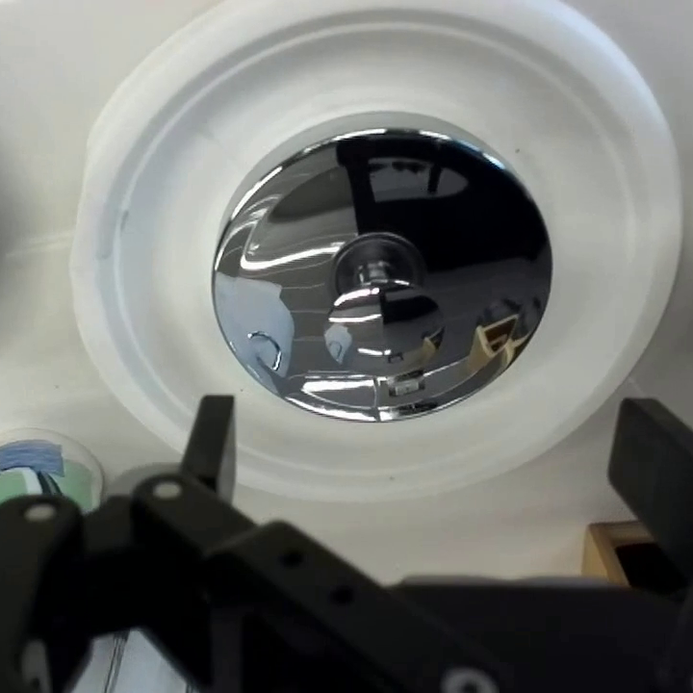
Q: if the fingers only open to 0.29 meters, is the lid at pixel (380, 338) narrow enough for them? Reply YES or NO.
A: YES
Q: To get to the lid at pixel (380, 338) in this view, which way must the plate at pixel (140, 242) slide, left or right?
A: right
